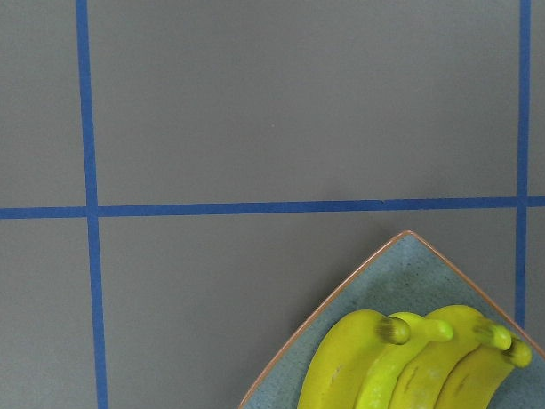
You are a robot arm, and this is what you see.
**What's the spatial distance between the spot at pixel (x=384, y=180) and the spot at pixel (x=144, y=95) in metres? A rough figure will do.**
0.23 m or so.

**What's the spatial distance between the spot at pixel (x=173, y=238) and the spot at pixel (x=44, y=169) in metres? A rough figure will do.**
0.13 m or so.

**What's the spatial distance between the spot at pixel (x=451, y=188) and the spot at pixel (x=57, y=326) in metres? A rough figure will do.**
0.39 m or so.

**Let me know the depth of the spot at pixel (x=44, y=169). Use metres. A rough figure will do.**
That's 0.38 m.

**is the spot at pixel (x=384, y=180) further away than 0.3 m from cam
Yes or no?**
Yes

**The spot at pixel (x=405, y=332) further away than the spot at pixel (x=57, y=326)? Yes or no?**
No

**So how far away from us is the spot at pixel (x=144, y=95) in this picture in metres? A rough figure will do.**
0.37 m or so.

**What's the depth of the spot at pixel (x=451, y=188) in this frame in metres? A rough figure will do.**
Somewhere near 0.39 m.

